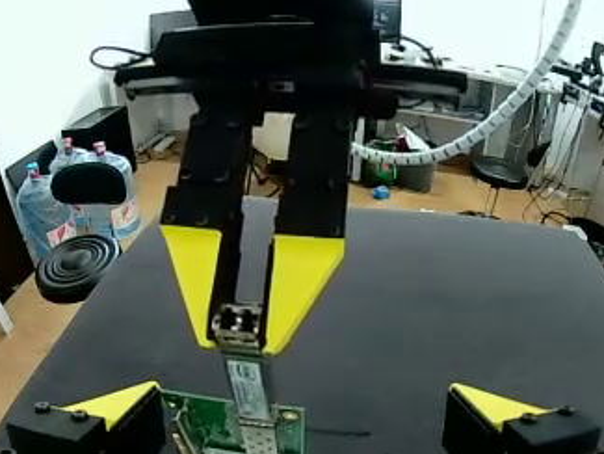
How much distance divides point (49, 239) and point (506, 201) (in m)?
2.640

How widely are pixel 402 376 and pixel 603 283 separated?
1.152ft

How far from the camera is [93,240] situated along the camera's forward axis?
3.872ft

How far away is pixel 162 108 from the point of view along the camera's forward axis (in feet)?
10.172

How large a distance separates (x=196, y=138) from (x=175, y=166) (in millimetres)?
2759

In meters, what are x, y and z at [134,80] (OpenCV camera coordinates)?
(-0.070, -0.062, 0.146)

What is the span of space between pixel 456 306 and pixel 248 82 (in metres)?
0.362

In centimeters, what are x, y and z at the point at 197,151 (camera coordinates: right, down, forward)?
(-3.7, -2.7, 13.3)

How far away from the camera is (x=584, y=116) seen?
176.9 centimetres

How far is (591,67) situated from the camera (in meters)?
1.654

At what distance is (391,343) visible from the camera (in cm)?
36.5

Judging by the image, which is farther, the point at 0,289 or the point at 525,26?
the point at 525,26

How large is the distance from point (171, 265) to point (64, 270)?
2.673 feet

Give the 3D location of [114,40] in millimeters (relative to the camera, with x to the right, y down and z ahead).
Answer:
(-1359, -1378, 2384)

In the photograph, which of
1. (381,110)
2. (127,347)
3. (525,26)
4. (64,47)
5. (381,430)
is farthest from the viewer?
(525,26)

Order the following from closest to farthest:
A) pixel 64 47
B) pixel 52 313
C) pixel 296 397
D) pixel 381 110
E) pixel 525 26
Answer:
pixel 381 110
pixel 296 397
pixel 52 313
pixel 64 47
pixel 525 26

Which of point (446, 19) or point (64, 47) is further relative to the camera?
point (446, 19)

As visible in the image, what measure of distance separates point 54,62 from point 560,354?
2.642m

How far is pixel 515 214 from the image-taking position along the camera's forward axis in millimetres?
2141

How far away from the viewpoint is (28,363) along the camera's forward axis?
3.848 ft

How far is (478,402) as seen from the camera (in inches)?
3.28

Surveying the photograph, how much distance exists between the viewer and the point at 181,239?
123 millimetres

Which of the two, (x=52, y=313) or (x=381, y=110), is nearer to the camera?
(x=381, y=110)
